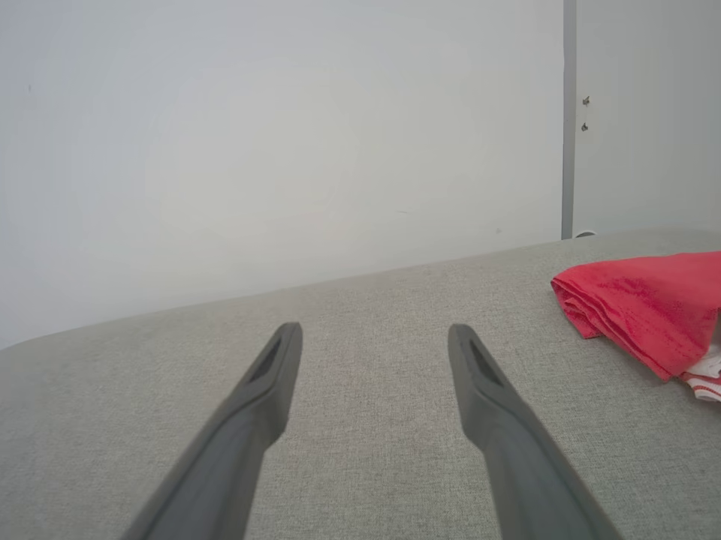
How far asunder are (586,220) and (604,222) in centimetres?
3.1

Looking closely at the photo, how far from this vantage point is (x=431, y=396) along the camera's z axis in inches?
10.20

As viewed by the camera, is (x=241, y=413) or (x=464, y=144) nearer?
(x=241, y=413)

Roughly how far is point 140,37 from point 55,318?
0.606 meters

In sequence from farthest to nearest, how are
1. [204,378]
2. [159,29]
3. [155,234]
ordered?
1. [155,234]
2. [159,29]
3. [204,378]

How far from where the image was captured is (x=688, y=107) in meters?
0.517

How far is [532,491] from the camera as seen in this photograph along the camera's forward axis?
62 mm

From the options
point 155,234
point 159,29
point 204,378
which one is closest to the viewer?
point 204,378

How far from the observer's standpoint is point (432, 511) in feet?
0.644

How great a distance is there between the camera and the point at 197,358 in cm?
38.1

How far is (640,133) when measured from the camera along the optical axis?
0.540 meters

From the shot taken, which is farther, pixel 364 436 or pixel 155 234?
pixel 155 234

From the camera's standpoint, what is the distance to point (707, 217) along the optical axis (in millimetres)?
585

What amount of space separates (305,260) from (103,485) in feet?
1.500

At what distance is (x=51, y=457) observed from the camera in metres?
0.305

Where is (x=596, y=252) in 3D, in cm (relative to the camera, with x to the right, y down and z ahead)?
(25.6, -1.9, 39.0)

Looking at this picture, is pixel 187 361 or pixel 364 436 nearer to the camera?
pixel 364 436

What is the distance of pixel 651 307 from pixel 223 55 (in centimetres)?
59.4

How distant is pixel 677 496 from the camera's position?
0.171 m

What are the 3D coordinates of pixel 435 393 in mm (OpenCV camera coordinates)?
(54, 88, 260)

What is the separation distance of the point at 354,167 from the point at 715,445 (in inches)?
20.80

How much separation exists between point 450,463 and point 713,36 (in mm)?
671

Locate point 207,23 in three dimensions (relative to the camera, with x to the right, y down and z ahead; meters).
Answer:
(-0.213, -0.345, 0.511)
